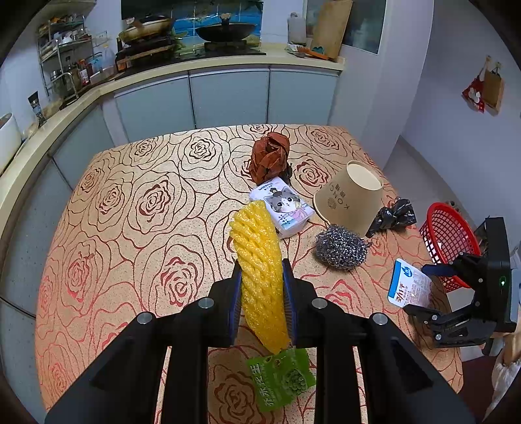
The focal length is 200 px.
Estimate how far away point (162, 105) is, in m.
0.730
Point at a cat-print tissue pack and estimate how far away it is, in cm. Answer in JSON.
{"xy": [290, 212], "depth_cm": 23.9}
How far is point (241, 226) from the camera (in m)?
0.120
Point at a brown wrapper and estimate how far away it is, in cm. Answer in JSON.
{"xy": [270, 152], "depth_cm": 24.9}
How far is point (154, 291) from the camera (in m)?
0.197
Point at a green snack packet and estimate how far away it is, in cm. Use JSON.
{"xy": [283, 376], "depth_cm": 13.8}
